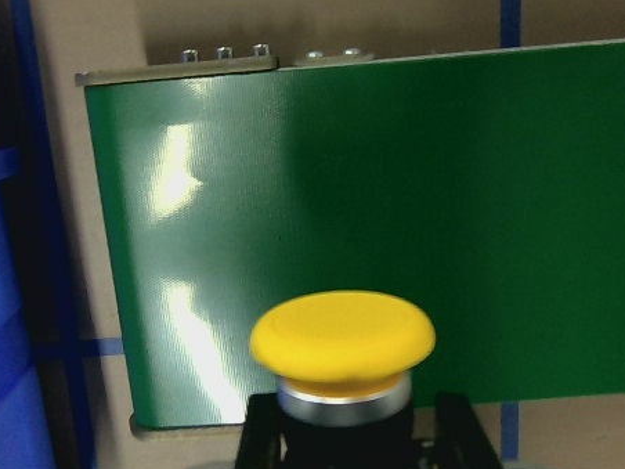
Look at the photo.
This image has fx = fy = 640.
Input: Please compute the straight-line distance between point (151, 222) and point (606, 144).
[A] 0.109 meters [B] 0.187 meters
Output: [B]
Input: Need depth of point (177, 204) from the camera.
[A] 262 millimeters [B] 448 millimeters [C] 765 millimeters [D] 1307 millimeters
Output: [A]
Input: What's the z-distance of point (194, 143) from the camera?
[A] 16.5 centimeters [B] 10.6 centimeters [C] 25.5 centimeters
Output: [C]
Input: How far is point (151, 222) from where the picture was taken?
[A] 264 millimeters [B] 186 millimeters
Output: [A]
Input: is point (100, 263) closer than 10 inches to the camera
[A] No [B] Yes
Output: [A]
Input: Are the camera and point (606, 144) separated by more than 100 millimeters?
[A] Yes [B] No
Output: [A]
